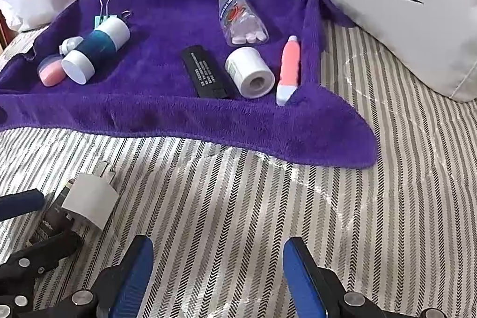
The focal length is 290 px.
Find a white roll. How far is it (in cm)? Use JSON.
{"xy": [247, 69], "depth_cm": 19.4}
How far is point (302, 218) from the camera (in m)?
0.164
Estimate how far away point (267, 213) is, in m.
0.169
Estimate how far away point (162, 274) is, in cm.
15.7
